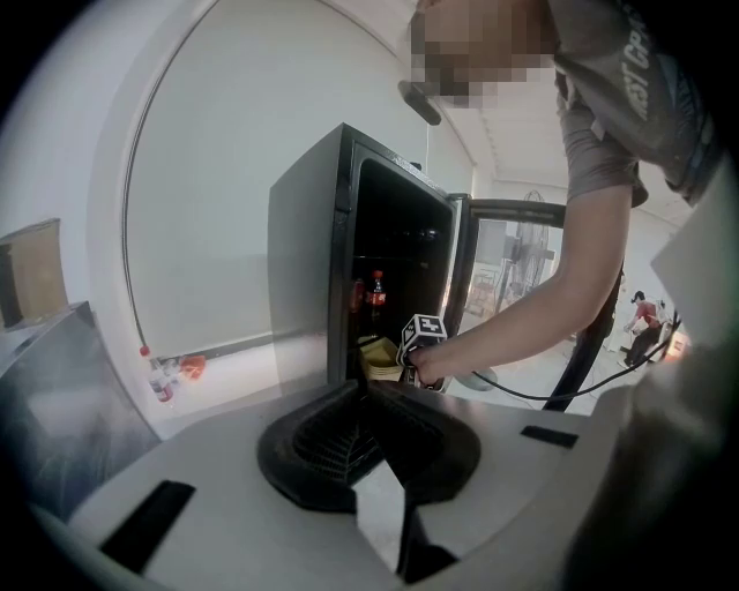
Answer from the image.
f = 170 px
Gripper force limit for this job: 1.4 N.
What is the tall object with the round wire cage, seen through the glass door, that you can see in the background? It is a standing fan.
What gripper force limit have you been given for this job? My gripper force limit for this job is 1.4 N.
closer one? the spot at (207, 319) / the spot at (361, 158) The spot at (361, 158) is closest.
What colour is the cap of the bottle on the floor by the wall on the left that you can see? Red
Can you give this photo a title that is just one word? Reaching
